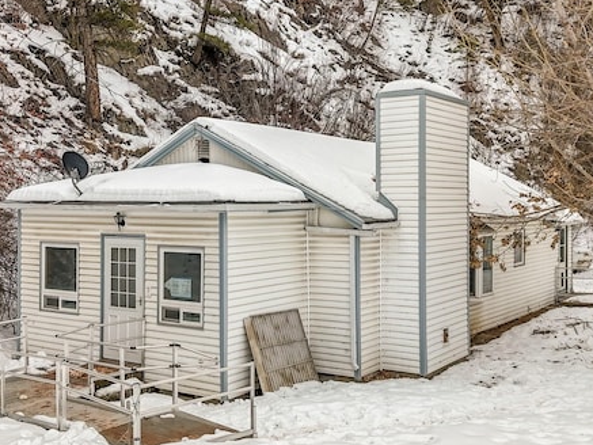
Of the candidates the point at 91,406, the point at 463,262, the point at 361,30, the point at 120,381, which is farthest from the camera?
the point at 361,30

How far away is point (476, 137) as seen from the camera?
33643mm

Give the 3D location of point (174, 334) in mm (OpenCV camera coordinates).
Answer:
(-2062, 1889, 11128)

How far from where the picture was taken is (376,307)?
12.6 metres

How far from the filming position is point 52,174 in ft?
65.3

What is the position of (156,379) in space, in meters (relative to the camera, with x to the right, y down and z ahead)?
(-2.38, 2.67, 11.21)

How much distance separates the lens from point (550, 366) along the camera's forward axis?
13000mm

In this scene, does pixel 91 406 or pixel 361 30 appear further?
pixel 361 30

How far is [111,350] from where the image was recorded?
466 inches

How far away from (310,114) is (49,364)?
727 inches

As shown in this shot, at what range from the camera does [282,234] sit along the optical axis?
1188 centimetres

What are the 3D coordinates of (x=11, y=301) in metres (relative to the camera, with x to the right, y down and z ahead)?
(-6.66, 1.85, 15.31)

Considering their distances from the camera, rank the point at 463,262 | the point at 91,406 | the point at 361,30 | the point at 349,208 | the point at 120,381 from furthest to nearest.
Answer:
the point at 361,30 → the point at 463,262 → the point at 349,208 → the point at 91,406 → the point at 120,381

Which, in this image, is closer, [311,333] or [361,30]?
[311,333]

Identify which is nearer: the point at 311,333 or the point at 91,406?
the point at 91,406

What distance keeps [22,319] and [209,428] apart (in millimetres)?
5888

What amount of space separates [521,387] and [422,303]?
223 centimetres

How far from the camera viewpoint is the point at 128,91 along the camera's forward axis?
25679 millimetres

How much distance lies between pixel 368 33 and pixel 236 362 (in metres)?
30.6

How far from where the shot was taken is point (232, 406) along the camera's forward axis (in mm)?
10322

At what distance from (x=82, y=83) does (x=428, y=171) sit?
15984 millimetres

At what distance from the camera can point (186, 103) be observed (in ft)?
87.9

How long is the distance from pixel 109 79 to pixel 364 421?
20053 millimetres
